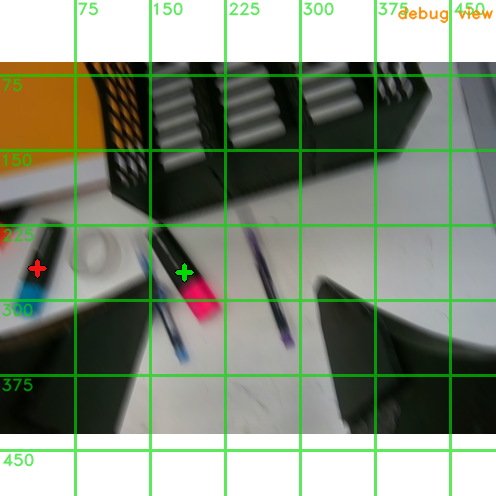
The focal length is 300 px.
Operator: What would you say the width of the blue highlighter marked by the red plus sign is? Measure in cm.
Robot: 2.5 cm
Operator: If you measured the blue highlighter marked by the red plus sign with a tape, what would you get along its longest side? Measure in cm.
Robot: 10.4 cm
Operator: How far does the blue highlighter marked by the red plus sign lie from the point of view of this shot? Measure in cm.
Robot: 32.9 cm
